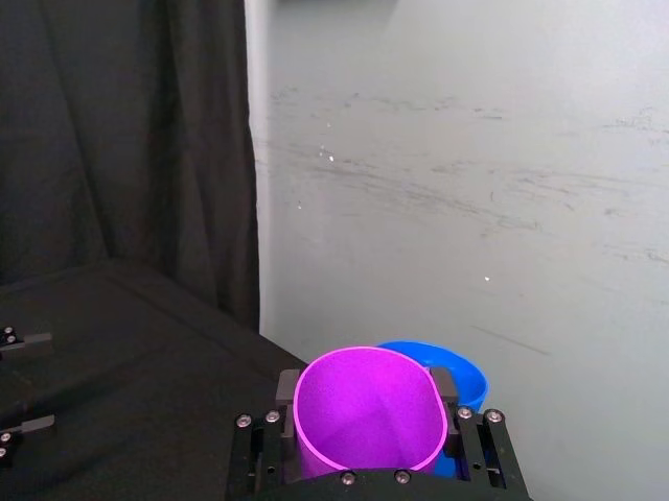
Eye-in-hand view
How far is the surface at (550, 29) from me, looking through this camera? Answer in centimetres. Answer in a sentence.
The surface at (550, 29) lies at roughly 49 cm from the camera.
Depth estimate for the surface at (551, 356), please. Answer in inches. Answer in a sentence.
Measured from the camera, the surface at (551, 356) is 24 in away.
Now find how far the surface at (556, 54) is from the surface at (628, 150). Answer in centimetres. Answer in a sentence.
The distance from the surface at (628, 150) to the surface at (556, 54) is 14 cm.
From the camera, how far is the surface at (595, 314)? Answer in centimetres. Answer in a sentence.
The surface at (595, 314) is at a depth of 54 cm.
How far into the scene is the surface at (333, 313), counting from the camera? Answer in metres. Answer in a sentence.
The depth of the surface at (333, 313) is 0.89 m.
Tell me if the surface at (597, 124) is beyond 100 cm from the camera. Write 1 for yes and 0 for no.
0
